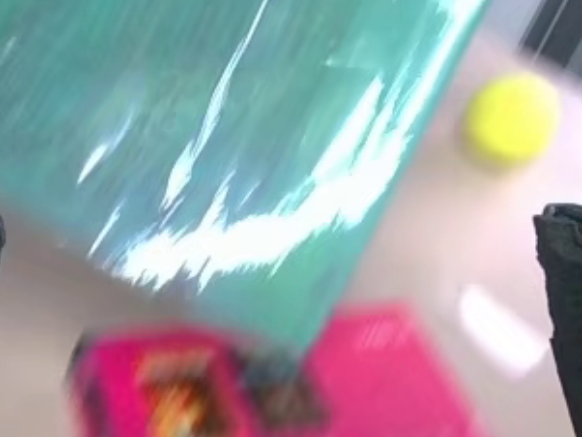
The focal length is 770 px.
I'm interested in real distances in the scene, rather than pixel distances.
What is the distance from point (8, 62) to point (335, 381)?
0.170 meters

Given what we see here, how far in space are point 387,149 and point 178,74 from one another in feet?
0.241

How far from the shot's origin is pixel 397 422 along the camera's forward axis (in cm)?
29.7

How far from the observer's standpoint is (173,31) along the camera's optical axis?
25.4cm

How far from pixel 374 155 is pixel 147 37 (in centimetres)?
8.6

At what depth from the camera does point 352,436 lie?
286 millimetres

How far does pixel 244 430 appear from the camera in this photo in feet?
0.894

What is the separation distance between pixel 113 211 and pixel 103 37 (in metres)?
0.060

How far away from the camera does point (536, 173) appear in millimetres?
551

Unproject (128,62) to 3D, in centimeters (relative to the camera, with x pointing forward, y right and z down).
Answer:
(25.4, -5.5, -5.3)

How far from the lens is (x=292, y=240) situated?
0.828 ft

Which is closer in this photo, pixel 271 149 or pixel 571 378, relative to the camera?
pixel 571 378

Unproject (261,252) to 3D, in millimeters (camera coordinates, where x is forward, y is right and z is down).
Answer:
(252, -10, 11)

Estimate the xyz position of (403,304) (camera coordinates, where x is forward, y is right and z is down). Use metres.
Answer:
(0.374, 0.052, 0.040)

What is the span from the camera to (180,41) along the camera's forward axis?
0.254m

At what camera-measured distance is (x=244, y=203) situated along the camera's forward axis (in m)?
0.252

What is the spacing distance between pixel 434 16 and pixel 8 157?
5.91 inches

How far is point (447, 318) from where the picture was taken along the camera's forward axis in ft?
1.234

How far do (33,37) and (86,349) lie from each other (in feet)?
0.376
